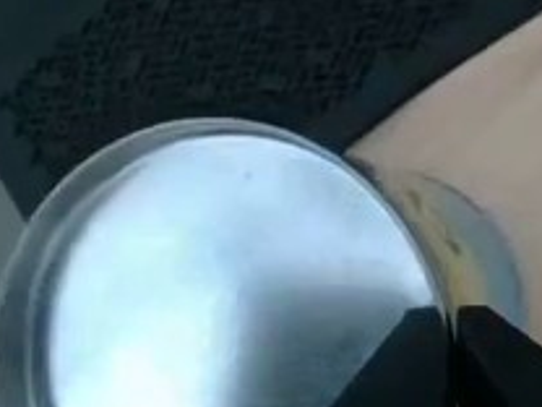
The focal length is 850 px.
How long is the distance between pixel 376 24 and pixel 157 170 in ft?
1.778

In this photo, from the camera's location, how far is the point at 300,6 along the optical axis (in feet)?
2.197

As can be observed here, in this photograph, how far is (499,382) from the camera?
81 millimetres

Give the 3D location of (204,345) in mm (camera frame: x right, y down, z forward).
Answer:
(-10, 22, 131)

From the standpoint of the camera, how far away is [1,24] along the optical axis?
75.6 cm

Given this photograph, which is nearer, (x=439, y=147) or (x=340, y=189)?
(x=340, y=189)

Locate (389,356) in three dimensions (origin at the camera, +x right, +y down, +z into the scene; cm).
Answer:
(1.3, 1.6, 8.9)

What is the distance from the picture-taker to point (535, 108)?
0.700 feet

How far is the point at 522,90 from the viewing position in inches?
8.46

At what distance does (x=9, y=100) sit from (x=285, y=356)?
26.28 inches

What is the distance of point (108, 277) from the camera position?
0.136m

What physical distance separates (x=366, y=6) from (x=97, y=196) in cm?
54.7

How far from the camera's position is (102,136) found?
0.714 meters

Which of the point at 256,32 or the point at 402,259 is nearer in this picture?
the point at 402,259

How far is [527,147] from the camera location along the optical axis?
0.699 ft

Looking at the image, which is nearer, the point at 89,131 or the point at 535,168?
the point at 535,168

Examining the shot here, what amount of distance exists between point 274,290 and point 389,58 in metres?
0.539

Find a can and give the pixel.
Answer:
(212, 319)
